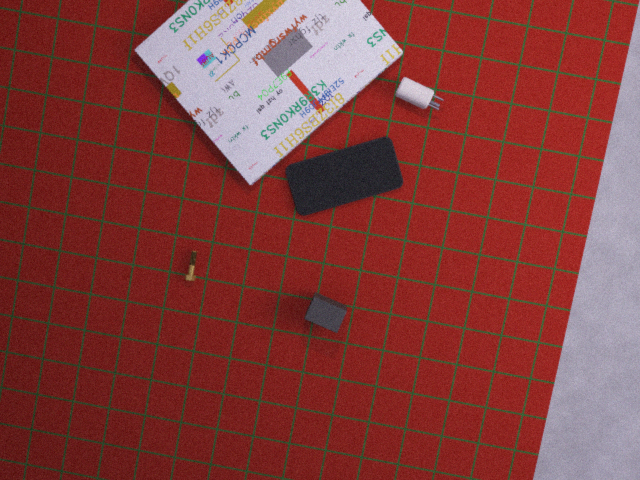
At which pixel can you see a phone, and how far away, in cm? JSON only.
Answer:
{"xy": [344, 176], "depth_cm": 84.7}

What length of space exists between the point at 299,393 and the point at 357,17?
1.642 feet

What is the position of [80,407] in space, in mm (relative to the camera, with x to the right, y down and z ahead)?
(-329, 230, 887)

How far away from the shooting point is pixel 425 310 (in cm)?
86.6

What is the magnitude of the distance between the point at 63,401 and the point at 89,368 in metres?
0.060

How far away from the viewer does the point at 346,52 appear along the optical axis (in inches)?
32.39

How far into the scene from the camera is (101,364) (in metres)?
0.882

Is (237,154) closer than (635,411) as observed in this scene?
Yes

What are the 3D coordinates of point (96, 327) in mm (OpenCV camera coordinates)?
(-304, 119, 878)

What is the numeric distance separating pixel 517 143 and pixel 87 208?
1.896ft

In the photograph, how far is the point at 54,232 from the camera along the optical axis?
2.855 feet

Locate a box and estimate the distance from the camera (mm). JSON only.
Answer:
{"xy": [266, 70], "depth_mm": 827}

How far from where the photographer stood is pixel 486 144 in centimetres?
84.7

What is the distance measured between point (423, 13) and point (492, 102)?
5.76 inches

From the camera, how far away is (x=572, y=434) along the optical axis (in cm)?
168.9

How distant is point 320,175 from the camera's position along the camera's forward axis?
2.781 ft

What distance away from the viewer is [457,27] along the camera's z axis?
2.747 ft

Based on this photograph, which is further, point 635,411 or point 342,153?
point 635,411
